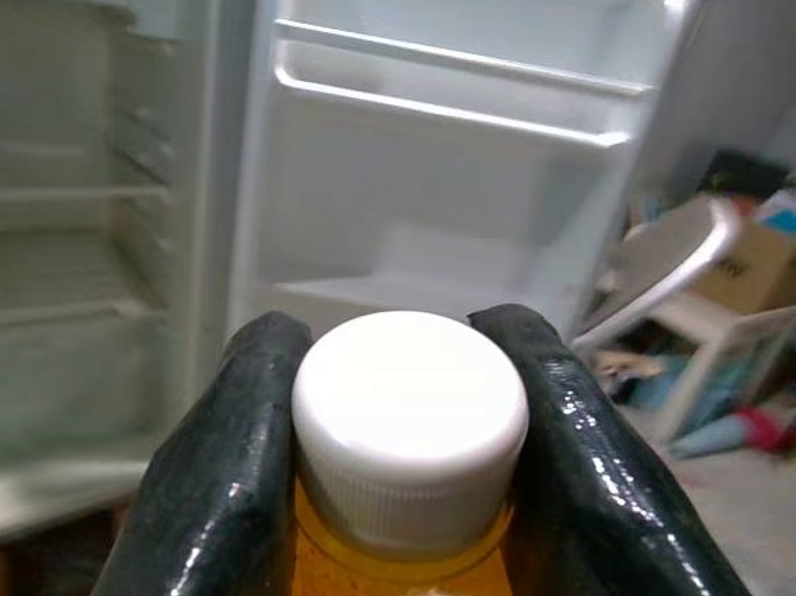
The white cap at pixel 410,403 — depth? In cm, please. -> 6.4
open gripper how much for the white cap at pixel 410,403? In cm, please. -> 2.6
